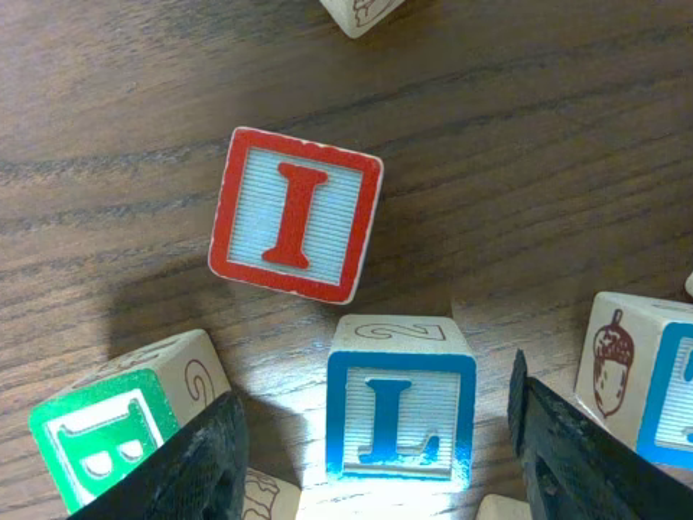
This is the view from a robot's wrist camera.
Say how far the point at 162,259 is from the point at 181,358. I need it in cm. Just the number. 3
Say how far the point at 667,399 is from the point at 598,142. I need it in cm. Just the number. 6
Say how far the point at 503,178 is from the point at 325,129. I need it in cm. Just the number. 5
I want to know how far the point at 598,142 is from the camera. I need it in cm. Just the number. 11
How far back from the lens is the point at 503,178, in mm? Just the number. 118
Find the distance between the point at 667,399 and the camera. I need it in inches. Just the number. 4
